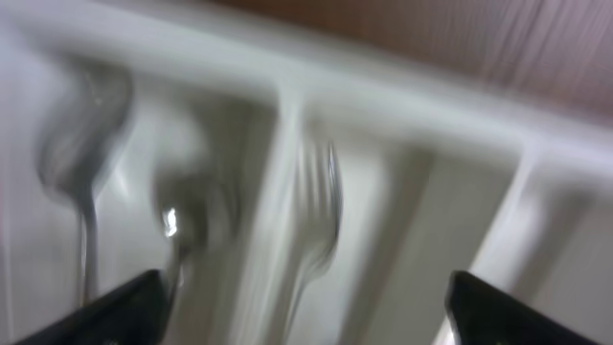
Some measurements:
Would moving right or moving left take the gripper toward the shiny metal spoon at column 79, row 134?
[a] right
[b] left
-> b
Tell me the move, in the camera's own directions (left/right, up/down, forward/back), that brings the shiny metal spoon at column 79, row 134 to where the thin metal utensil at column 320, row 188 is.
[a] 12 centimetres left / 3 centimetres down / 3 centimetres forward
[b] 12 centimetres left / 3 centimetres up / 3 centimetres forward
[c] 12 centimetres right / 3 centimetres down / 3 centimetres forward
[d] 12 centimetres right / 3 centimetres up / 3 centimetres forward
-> c
